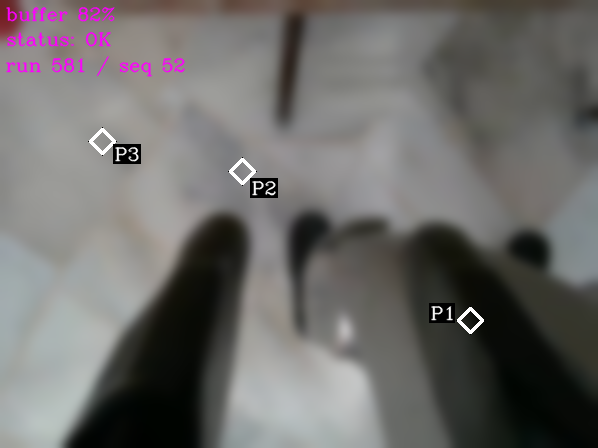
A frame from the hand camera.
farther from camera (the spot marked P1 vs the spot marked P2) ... the spot marked P2
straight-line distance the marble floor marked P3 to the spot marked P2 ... 22cm
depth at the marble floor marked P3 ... 60cm
